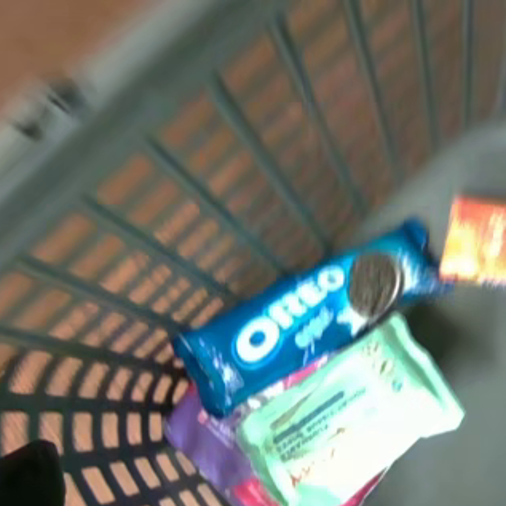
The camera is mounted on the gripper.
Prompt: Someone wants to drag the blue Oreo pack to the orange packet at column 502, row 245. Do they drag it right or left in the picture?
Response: right

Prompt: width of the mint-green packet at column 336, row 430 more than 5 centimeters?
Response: yep

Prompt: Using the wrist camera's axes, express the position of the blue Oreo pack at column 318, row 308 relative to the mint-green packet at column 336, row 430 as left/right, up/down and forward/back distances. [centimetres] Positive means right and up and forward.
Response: [-0.9, 6.8, 4.7]

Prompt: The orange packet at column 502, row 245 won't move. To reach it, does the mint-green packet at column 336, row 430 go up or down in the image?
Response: up

